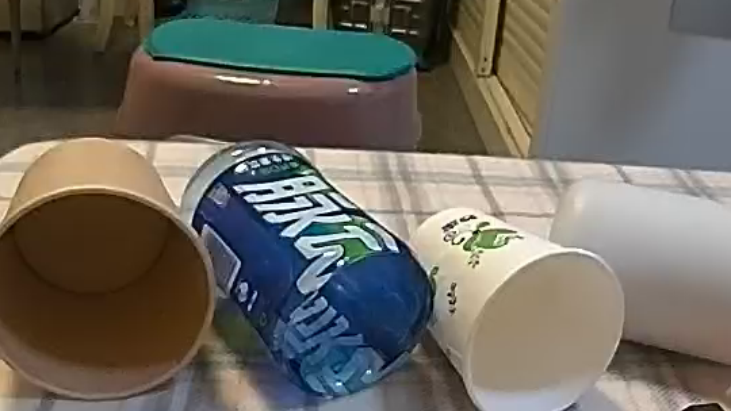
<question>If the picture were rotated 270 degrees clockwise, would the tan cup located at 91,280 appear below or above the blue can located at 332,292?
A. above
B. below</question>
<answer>B</answer>
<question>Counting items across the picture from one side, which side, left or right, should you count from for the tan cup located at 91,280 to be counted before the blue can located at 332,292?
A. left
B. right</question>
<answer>A</answer>
